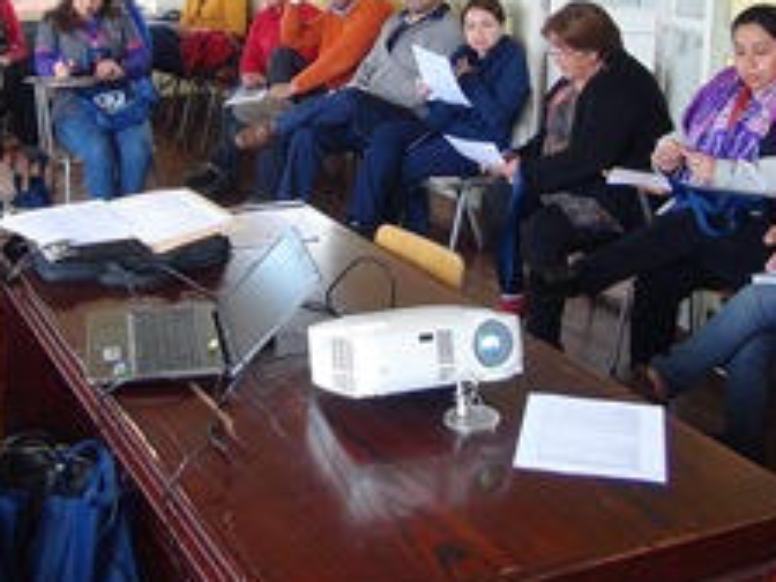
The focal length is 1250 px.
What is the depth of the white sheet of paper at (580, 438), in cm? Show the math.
Endpoints: (518, 430), (666, 445)
Real size ≈ 22.8 cm
Apparent size = √((666 − 518)² + (445 − 430)²) = 149 px
Depth = focal length × real size ÷ apparent size = 1250 × 22.8 ÷ 149 = 191.3 cm
